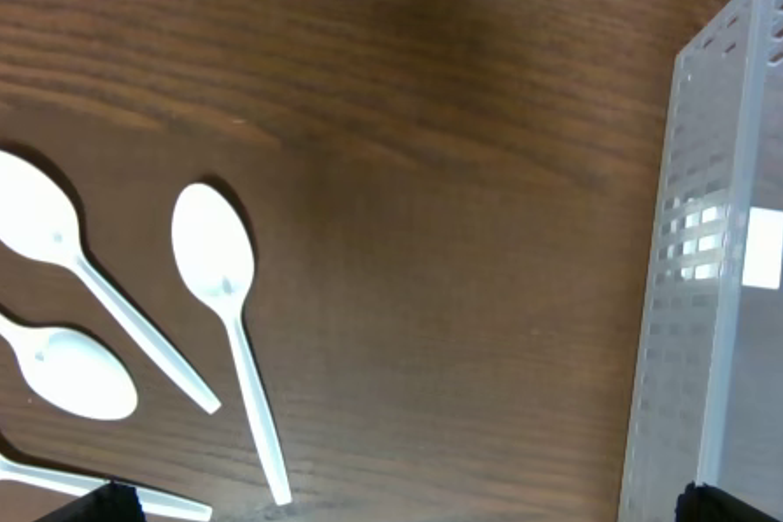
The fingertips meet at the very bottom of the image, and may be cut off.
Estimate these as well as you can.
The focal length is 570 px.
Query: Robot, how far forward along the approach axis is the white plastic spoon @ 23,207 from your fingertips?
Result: approximately 8.0 in
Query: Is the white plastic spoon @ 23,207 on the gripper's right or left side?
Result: left
